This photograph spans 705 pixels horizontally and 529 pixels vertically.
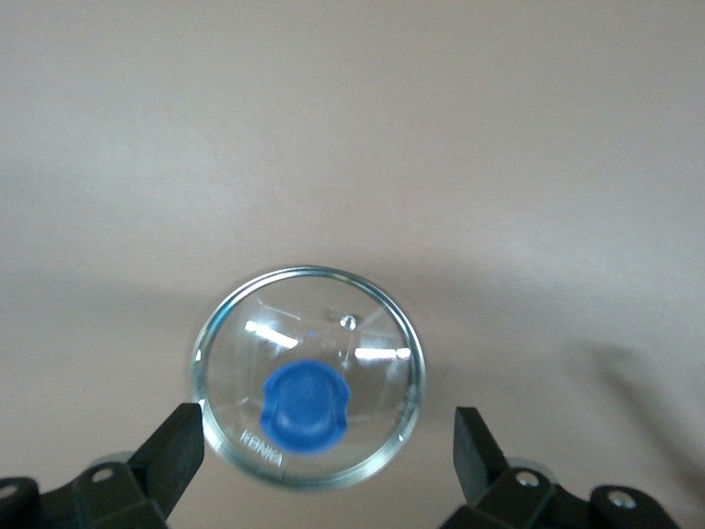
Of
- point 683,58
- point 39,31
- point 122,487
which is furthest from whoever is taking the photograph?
point 683,58

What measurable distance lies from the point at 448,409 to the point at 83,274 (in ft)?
0.962

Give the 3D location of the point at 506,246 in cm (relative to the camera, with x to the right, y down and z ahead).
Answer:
(11.6, -1.8, 32.8)

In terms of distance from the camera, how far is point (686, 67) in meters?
0.326

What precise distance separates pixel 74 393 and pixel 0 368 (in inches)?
2.13

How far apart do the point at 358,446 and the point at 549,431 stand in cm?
15.5

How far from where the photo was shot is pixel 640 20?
1.052 ft

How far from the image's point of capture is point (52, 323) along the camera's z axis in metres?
0.309

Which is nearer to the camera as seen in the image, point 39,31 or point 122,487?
point 122,487

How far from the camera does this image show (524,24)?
0.315 meters

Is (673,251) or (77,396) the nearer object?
(77,396)

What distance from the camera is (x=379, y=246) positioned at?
32.1 cm

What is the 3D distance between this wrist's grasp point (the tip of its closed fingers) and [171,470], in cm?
5.9

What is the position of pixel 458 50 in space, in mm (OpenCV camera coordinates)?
(76, -162, 313)

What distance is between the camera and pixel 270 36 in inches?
11.91

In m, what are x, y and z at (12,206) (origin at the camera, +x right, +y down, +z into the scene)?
(-0.243, -0.044, 0.300)

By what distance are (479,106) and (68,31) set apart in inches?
11.61

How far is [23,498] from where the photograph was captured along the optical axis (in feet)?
0.311

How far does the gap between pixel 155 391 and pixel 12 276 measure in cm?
13.1

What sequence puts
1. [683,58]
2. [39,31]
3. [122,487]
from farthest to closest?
[683,58] → [39,31] → [122,487]

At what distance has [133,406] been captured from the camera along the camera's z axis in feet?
1.045

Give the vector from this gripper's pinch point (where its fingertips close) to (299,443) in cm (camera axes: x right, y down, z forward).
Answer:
(-2.6, 4.9, 10.8)

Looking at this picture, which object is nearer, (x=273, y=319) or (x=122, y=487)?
(x=122, y=487)

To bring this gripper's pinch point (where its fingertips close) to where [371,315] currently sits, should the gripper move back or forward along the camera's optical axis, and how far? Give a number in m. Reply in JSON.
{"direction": "forward", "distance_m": 0.161}

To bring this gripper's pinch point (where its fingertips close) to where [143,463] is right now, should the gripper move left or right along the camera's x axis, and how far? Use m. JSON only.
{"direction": "left", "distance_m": 0.047}

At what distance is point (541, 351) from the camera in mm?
338

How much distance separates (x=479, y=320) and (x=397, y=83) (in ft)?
0.620
